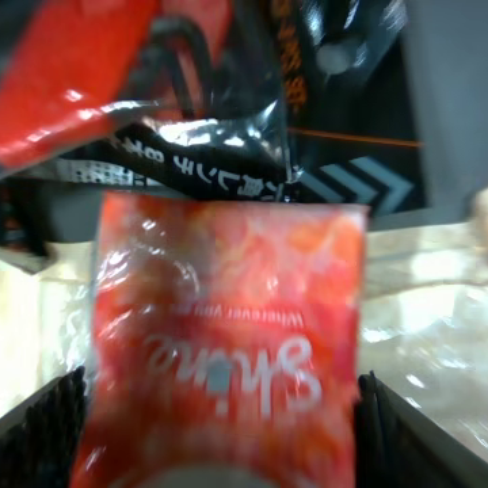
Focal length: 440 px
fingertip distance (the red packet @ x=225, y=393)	19 mm
